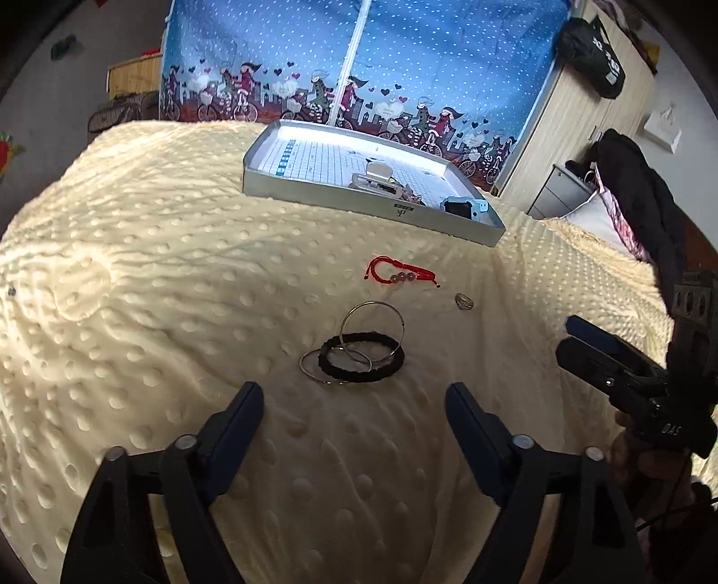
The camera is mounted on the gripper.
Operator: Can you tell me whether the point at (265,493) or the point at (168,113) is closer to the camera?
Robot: The point at (265,493)
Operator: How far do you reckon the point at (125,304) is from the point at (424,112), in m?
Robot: 1.056 meters
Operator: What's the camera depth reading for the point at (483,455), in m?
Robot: 0.072 meters
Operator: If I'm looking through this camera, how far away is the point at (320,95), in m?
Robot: 0.742 meters
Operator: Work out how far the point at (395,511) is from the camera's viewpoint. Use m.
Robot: 0.098 meters
